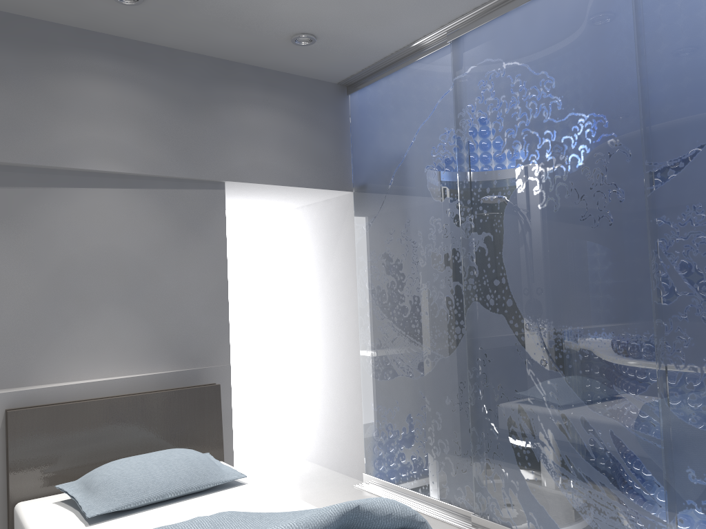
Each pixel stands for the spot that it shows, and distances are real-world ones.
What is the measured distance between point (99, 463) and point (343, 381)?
1.83m

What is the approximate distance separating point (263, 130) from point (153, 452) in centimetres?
203

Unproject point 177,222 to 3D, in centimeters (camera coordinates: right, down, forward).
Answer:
(-101, -24, 352)

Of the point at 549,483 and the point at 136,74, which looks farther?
the point at 136,74

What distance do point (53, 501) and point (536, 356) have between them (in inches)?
91.2

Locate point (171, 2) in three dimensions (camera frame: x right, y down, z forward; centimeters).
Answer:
(-89, -128, 299)

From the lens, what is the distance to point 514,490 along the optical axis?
3068 mm

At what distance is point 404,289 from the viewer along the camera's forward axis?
149 inches

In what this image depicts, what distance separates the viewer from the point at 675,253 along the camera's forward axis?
2.39 meters

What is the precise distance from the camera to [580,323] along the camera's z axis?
9.05ft

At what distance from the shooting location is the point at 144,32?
3309 mm

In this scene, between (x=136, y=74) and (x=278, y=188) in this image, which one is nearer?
(x=136, y=74)

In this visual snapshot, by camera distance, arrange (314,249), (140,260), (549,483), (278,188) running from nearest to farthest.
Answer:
1. (549,483)
2. (140,260)
3. (278,188)
4. (314,249)

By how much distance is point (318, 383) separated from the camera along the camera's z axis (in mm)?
4655

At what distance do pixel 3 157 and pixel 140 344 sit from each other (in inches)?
45.7

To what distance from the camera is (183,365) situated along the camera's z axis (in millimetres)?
3482

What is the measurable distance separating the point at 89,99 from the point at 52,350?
132cm

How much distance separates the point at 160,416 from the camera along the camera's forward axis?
125 inches

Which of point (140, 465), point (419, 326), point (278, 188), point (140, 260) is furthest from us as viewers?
point (278, 188)

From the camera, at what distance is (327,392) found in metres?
4.56

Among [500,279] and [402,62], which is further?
[402,62]

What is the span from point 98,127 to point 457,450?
8.62 ft

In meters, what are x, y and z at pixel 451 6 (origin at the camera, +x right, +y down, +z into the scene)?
(0.51, -1.33, 3.16)
